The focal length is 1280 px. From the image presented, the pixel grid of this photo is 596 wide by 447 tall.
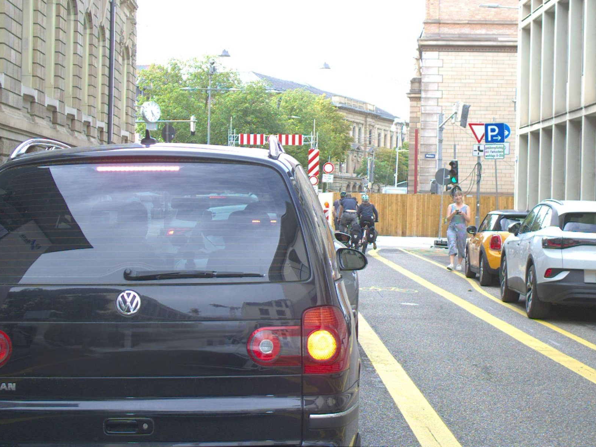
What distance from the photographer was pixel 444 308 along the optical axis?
18289mm

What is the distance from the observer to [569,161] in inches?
1532

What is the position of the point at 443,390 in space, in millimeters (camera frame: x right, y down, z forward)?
(1175, 1342, 10361)

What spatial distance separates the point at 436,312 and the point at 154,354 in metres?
13.2

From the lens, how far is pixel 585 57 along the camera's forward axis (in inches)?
1454

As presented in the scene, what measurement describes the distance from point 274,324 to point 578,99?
35369mm

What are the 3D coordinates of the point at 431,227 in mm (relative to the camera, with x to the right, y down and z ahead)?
(6219, 201, 59363)

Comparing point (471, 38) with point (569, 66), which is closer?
point (569, 66)

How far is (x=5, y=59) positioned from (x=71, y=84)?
301 inches

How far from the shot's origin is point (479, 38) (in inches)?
2518

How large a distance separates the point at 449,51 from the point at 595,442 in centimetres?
5717

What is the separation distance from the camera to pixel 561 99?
1606 inches

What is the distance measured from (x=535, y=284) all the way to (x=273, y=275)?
1342cm

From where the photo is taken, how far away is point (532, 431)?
28.5 ft

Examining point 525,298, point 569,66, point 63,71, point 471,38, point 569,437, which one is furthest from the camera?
point 471,38

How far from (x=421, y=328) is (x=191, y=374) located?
10.8m

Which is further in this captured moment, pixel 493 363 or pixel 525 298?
pixel 525 298

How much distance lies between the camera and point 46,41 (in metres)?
33.2

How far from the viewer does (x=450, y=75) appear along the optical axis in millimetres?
64365

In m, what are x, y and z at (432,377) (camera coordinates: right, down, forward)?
(1.16, 1.32, 11.02)

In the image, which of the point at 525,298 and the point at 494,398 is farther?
the point at 525,298

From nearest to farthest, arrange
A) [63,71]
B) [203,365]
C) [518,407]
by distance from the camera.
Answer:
[203,365] < [518,407] < [63,71]

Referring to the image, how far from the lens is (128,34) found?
4718 cm
